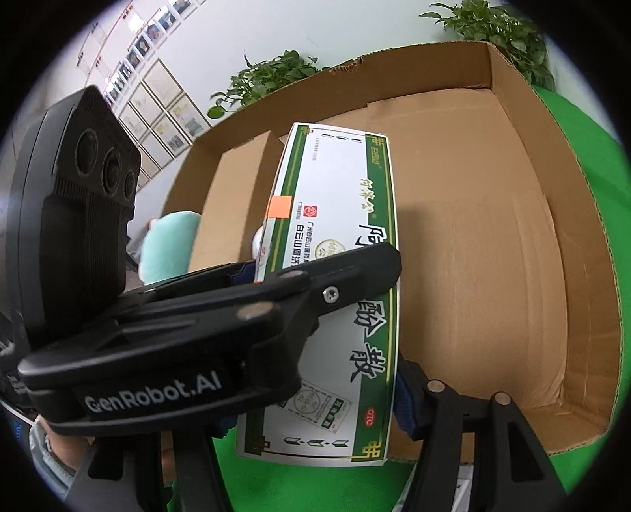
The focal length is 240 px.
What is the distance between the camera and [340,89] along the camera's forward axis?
0.27 meters

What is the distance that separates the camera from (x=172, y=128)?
1.16 meters

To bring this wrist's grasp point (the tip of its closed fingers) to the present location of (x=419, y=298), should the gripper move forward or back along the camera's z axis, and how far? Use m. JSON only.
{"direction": "forward", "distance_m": 0.042}

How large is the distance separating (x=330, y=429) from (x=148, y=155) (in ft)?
6.74

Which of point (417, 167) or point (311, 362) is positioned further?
point (417, 167)

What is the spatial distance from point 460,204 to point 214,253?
21.9cm

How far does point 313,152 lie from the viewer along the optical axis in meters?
0.13

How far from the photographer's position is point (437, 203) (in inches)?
7.37

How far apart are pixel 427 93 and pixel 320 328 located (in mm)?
323

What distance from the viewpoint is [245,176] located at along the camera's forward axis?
0.707 ft

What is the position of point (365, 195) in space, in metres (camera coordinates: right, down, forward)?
(0.026, -0.041, 0.125)

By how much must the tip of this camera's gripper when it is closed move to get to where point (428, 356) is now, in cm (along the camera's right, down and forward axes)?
(7.8, 2.6, 2.3)

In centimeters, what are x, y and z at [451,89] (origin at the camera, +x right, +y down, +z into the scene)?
(17.7, -23.9, 21.6)

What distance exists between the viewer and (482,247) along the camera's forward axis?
15.9 centimetres

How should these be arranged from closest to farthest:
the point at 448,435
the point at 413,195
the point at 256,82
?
the point at 448,435 → the point at 413,195 → the point at 256,82

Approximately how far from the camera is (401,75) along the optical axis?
0.763 ft

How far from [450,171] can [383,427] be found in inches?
8.42

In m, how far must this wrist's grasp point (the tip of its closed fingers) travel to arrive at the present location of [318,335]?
0.03

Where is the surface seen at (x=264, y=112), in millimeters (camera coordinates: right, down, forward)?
(-84, -246, 313)

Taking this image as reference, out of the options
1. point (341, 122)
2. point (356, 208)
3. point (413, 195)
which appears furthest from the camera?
point (341, 122)

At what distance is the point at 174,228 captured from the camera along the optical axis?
230mm

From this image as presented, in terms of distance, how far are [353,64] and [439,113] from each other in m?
0.13

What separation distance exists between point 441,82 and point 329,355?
1.160ft

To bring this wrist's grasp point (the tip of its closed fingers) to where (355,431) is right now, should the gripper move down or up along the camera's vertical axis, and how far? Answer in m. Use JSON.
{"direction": "down", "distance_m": 0.031}

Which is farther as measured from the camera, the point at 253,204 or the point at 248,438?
the point at 253,204

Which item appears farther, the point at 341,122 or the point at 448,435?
the point at 341,122

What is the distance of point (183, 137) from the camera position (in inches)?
47.78
